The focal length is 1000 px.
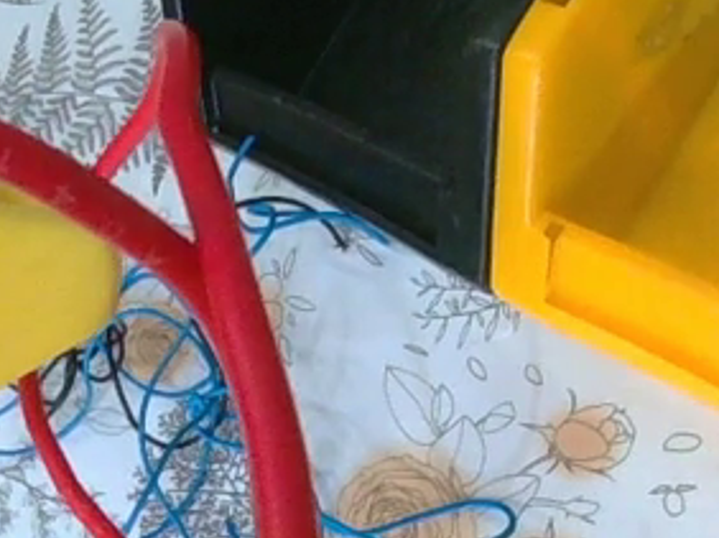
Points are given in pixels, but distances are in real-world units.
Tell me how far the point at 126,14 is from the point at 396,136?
145 millimetres

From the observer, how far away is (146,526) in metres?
0.305

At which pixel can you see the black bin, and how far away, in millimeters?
[299, 26], 312 millimeters

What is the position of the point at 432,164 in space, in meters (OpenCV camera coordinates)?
(0.017, -0.025, 0.243)

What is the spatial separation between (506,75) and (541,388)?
0.091 meters

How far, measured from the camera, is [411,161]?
0.246 metres

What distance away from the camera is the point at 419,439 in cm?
27.2

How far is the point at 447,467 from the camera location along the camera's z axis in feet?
0.875

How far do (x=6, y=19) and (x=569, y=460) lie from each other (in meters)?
0.310

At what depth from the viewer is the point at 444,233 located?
0.242m

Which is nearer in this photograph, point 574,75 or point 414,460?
point 574,75

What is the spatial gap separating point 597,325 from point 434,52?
0.386ft

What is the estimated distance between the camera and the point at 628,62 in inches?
8.70

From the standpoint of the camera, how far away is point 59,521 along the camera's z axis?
32.1cm

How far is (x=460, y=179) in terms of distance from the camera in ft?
0.755

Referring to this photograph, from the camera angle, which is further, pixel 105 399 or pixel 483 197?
pixel 105 399

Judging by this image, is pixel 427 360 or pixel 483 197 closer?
pixel 483 197

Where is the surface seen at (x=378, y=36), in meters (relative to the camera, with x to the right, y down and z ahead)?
(0.006, -0.074, 0.318)
